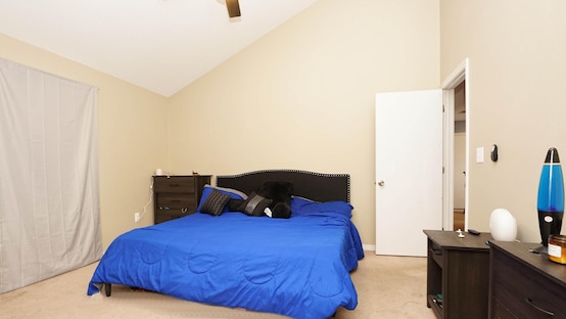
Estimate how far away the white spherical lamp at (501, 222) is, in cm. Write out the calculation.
Edges: (503, 208), (503, 241)
Actual span ≈ 19.2 cm
Span in the image = 241 − 208 = 33 px
Focal length ≈ 290 px
Distance from the camera = focal length × actual span / span in the image = 290 × 19.2 / 33 = 168.7 cm
